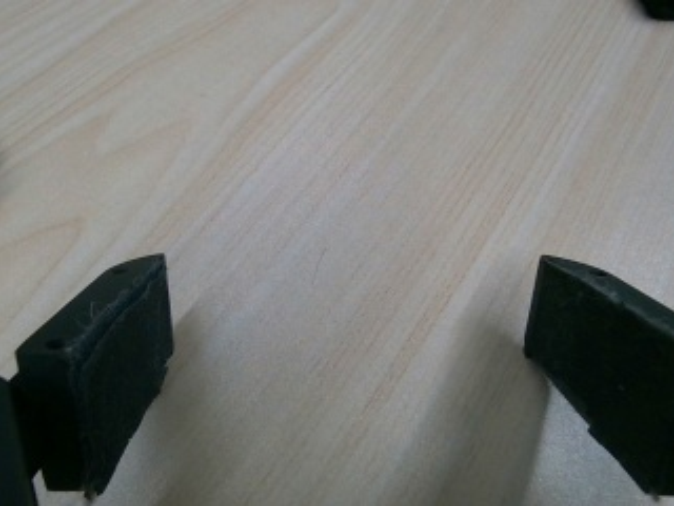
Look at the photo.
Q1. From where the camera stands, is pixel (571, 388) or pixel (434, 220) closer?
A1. pixel (571, 388)

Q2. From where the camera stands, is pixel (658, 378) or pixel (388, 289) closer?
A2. pixel (658, 378)

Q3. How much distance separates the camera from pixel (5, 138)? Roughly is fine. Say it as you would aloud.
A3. thirteen centimetres

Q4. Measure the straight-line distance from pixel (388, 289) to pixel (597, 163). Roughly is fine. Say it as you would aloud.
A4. eight centimetres

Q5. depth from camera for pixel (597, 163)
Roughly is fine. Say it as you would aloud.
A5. fourteen centimetres

